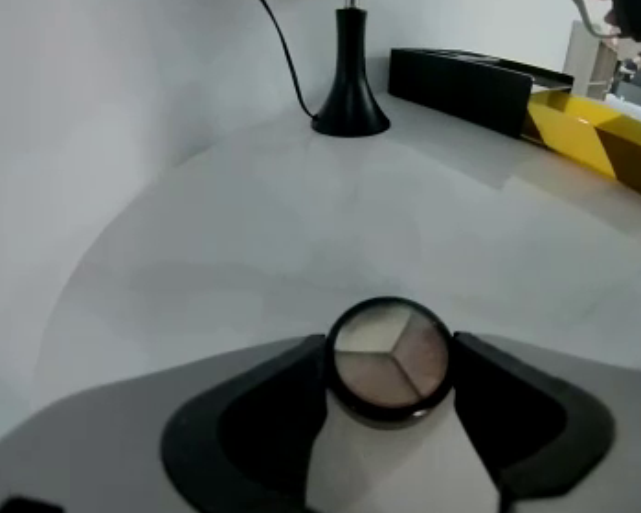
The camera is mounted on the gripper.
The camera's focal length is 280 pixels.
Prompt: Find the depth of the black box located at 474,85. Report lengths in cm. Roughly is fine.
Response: 28 cm.

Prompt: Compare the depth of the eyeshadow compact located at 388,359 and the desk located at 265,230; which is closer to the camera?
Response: The eyeshadow compact.

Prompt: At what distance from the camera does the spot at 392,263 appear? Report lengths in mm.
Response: 159 mm.

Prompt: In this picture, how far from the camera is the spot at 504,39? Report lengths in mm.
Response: 491 mm.

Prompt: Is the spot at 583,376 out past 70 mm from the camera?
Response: Yes.

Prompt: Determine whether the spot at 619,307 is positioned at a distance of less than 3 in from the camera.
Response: No.

